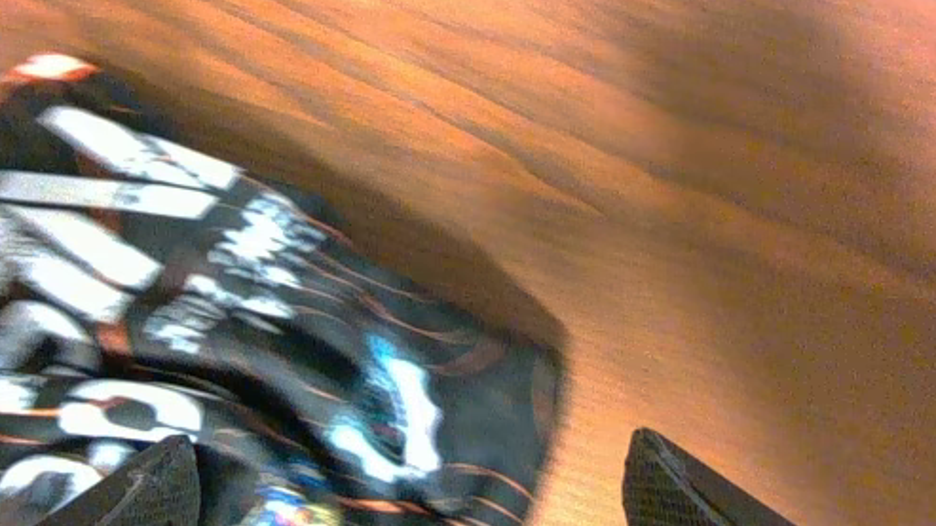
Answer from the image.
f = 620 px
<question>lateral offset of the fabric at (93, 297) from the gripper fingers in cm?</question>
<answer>left 9.6 cm</answer>
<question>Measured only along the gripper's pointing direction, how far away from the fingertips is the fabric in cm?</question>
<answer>9.3 cm</answer>
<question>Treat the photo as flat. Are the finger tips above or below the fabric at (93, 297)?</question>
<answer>below</answer>
